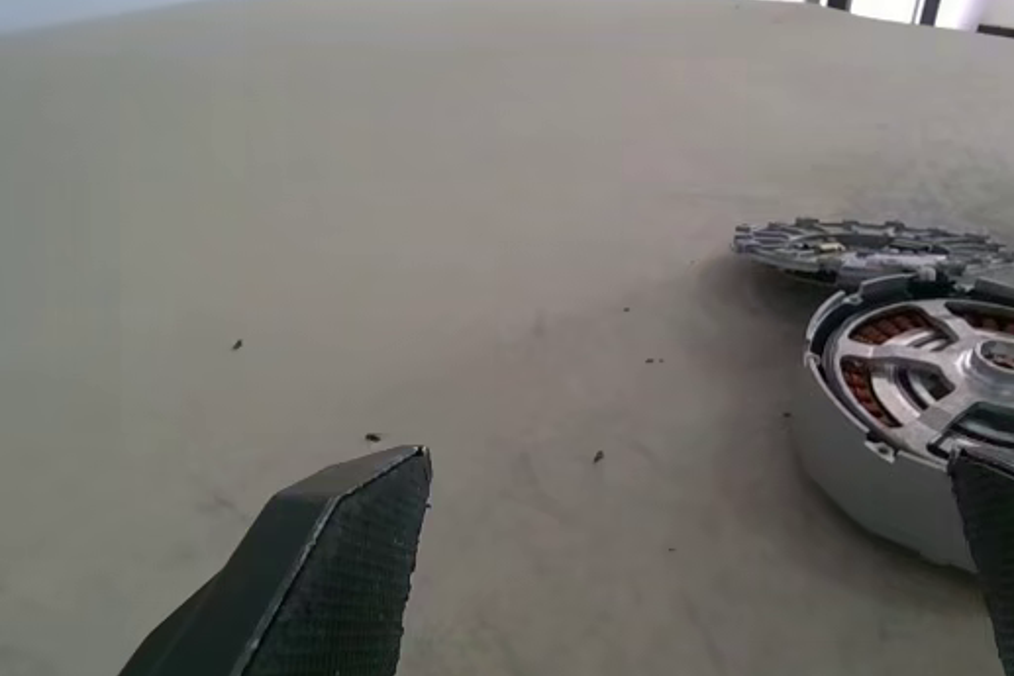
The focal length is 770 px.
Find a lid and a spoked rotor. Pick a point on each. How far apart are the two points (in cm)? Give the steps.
Lid: pixel (869, 247), depth ≈ 24.8 cm
Spoked rotor: pixel (997, 365), depth ≈ 17.5 cm
Difference across the image ≈ 4.2 cm
Depth difference = 24.8 - 17.5 = 7.3 cm
Distance = √(difference across the image² + depth difference²) = √(4.2² + 7.3²) = 8.4 cm
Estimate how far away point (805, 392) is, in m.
0.183
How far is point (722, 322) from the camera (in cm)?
23.7
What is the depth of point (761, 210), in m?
0.302
